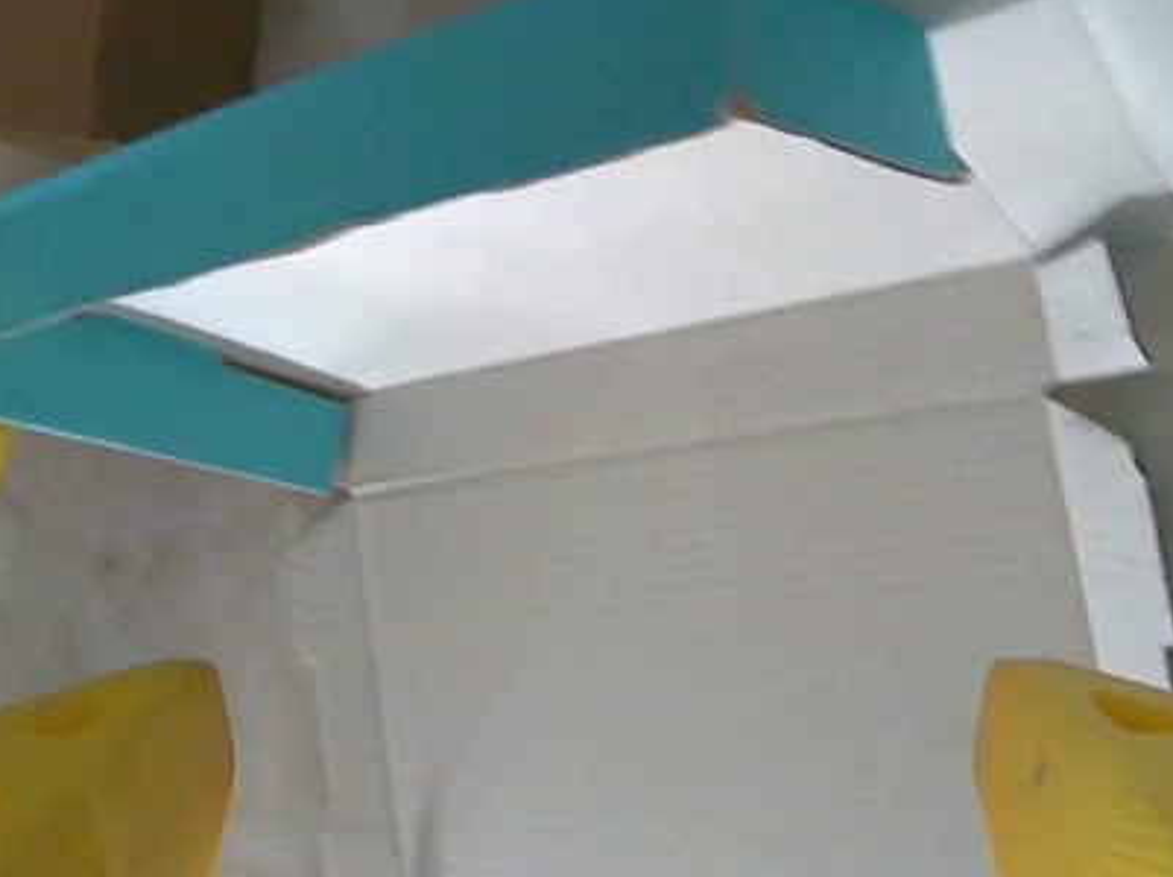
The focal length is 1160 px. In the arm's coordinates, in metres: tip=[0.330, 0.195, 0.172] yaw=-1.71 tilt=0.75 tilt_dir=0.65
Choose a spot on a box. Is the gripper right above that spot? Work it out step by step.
Box: at (715, 565)
Going straight down, the gripper lands at: (1043, 493)
Offset right in the picture ≈ -0.073 m
Offset up in the picture ≈ -0.021 m
Picture right, in the arm's axes = (cos(yaw), sin(yaw)) = (cos(-1.71), sin(-1.71)) = (-0.139, -0.990)
Picture up, in the arm's axes = (-sin(yaw), cos(yaw)) = (0.990, -0.139)
Move = offset right · picture right + offset up · picture up = -0.073 · (-0.139, -0.990) + (-0.021) · (0.990, -0.139) = (-0.011, 0.075) m
New position = tip + move = (0.330, 0.195) + (-0.011, 0.075) = (0.319, 0.270) m
Length of the move = √((-0.011)² + 0.075²) = 0.076 m
Lined up (within 0.02 m)? 0.076 ≥ 0.02, so no
